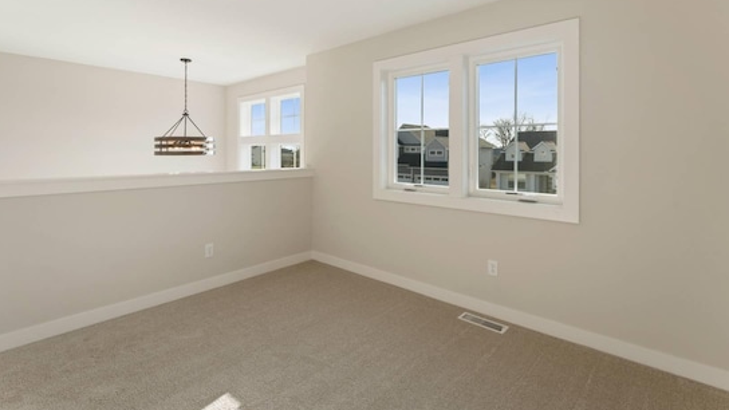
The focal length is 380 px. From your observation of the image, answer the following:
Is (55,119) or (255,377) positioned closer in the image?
(255,377)

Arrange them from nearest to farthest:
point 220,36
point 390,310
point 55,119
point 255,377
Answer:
1. point 255,377
2. point 390,310
3. point 220,36
4. point 55,119

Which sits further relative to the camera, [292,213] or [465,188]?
[292,213]

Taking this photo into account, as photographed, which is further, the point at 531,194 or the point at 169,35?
the point at 169,35

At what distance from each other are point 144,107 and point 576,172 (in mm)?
5526

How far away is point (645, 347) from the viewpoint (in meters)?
2.46

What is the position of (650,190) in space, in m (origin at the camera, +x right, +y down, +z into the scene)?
(1.74, -0.09, 2.40)

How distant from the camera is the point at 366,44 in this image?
12.8 feet

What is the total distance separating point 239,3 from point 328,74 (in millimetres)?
1467

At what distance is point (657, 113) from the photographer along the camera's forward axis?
235 centimetres

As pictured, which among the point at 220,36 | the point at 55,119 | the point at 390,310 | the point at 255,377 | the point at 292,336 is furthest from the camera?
the point at 55,119

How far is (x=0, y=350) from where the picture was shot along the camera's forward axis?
2.39 meters

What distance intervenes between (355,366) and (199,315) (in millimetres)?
1425

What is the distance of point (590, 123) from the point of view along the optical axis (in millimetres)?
2583

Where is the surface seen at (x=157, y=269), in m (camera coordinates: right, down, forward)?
(-1.78, 0.56, 3.23)

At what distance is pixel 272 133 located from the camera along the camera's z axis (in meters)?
5.74

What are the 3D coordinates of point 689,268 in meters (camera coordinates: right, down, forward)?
(1.88, 0.37, 2.30)

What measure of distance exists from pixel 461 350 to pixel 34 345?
2.84m

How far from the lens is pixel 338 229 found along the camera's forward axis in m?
4.34

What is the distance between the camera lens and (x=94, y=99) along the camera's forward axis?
4.94 meters

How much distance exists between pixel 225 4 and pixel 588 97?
108 inches

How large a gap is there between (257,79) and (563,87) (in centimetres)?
445

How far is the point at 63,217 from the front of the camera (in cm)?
267
